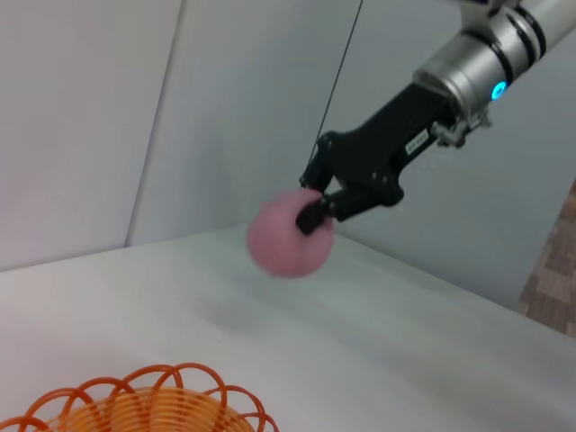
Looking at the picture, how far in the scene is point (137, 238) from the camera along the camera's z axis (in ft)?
2.012

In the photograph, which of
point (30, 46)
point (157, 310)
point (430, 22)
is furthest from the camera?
point (430, 22)

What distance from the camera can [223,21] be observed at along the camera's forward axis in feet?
1.957

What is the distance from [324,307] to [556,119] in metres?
0.438

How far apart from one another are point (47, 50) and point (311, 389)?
340 mm

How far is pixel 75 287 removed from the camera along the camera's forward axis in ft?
1.609

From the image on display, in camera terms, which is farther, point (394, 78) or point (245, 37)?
point (394, 78)

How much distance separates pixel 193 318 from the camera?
1.638 ft

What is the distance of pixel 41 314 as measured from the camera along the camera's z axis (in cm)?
43.5

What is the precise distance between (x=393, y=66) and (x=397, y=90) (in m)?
0.038

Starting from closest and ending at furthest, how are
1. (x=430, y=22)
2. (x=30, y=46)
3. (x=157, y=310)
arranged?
(x=30, y=46)
(x=157, y=310)
(x=430, y=22)

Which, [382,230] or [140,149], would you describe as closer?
[140,149]

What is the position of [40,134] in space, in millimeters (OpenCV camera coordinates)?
(-199, -69, 455)

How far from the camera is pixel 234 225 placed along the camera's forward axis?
0.786 m

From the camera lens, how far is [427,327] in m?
0.644

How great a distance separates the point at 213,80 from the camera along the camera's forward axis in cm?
62.0

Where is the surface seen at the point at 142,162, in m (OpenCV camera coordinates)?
(-0.145, -0.058, 0.573)

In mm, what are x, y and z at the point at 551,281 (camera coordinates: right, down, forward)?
(994, 233, 2045)

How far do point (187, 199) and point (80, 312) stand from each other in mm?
239

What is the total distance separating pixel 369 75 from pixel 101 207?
50.3cm

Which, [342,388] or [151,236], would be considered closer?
[342,388]

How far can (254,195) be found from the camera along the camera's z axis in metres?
0.803

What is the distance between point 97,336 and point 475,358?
397mm
